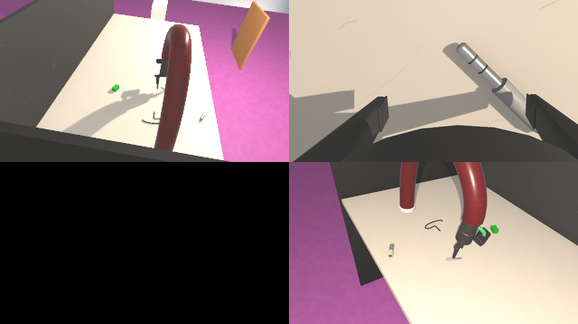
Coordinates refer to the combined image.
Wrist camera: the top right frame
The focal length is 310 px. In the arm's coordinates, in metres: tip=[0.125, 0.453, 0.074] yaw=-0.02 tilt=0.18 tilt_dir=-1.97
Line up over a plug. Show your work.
Plug: at (498, 84)
Where the gripper would land: (459, 85)
Gap right in the picture ≈ 0.021 m
Gap up in the picture ≈ 0.005 m
Picture right, in the arm's axes = (cos(yaw), sin(yaw)) = (cos(-0.02), sin(-0.02)) = (1.000, -0.020)
Picture up, in the arm's axes = (-sin(yaw), cos(yaw)) = (0.020, 1.000)
Move = gap right × picture right + gap up × picture up = 0.021 × (1.000, -0.020) + 0.005 × (0.020, 1.000) = (0.021, 0.005) m
Goal = tip + move = (0.125, 0.453) + (0.021, 0.005) = (0.146, 0.458) m
Length of the move = √(0.021² + 0.005²) = 0.022 m
Lined up to begin with (within 0.02 m)? 0.022 ≥ 0.02, so no
